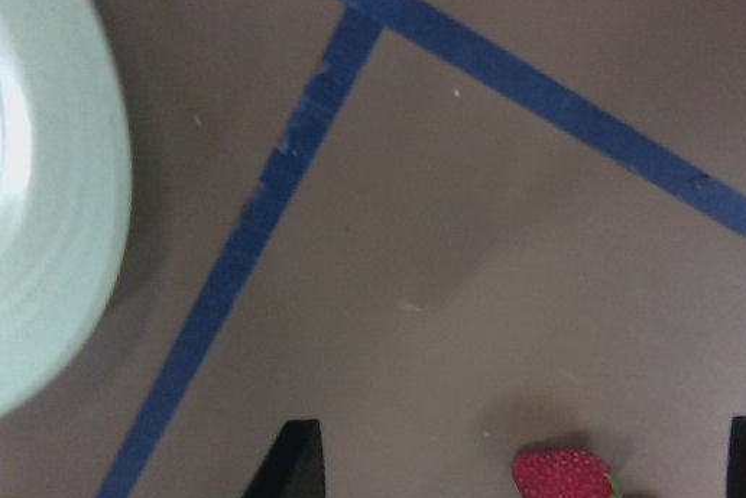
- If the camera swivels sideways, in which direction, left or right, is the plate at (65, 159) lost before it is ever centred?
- right
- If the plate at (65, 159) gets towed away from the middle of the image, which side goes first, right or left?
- left
